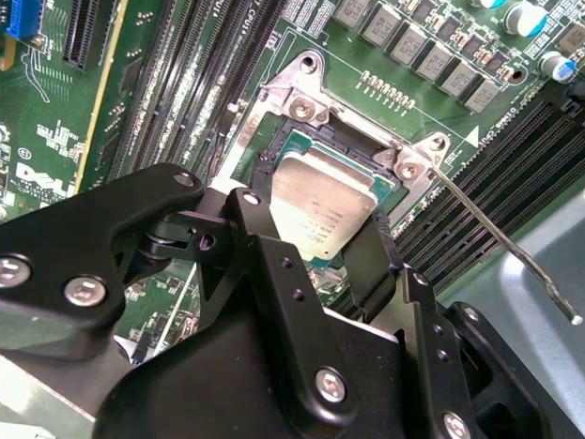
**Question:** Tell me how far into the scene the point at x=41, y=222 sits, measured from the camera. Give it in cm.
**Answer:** Looks like 7.1 centimeters.

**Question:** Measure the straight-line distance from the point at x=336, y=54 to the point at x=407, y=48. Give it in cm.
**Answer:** Roughly 2.2 centimeters.

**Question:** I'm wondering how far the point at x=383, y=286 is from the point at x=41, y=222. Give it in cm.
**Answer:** 9.8 centimeters

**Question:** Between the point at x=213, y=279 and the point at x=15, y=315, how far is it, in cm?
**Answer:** Close to 6.0 centimeters.

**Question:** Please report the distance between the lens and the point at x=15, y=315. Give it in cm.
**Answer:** Close to 5.4 centimeters.

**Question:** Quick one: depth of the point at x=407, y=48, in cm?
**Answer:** I'd say 11.5 centimeters.

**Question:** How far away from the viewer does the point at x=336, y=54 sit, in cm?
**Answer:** 12.2 centimeters or so.

